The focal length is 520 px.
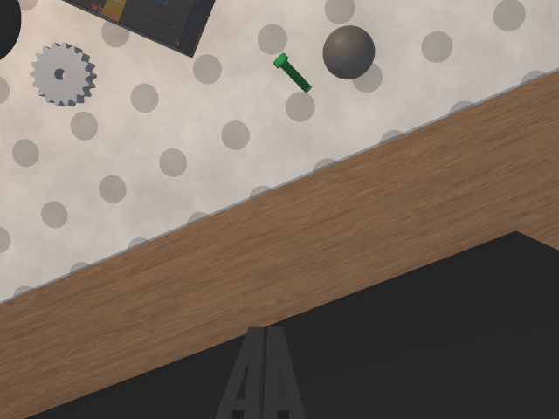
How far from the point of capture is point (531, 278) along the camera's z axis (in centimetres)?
86.8

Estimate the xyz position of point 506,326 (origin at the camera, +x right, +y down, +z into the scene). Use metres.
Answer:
(0.327, 0.169, 0.744)

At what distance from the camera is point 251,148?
0.431 meters

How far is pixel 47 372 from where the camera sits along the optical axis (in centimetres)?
129.7

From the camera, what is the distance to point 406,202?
116.5cm

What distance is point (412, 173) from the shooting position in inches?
45.51

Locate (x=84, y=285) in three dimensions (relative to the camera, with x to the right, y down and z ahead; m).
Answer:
(-0.477, 0.184, 1.259)

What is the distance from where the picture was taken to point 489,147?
1134mm

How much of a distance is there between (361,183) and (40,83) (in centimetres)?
83.7

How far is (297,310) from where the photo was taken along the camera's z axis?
121.9 centimetres

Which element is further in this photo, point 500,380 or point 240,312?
point 240,312

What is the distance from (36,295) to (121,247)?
0.960m

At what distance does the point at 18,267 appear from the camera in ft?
1.519

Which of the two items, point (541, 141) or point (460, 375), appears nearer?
point (460, 375)

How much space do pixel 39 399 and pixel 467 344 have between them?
42.72 inches

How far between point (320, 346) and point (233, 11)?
27.44 inches

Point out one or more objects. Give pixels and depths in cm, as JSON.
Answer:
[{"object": "bolt", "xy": [292, 72], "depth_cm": 41.2}, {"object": "gear", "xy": [54, 72], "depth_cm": 42.4}, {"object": "ball", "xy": [348, 52], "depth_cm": 37.6}]

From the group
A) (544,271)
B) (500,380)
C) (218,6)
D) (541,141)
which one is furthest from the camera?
(541,141)
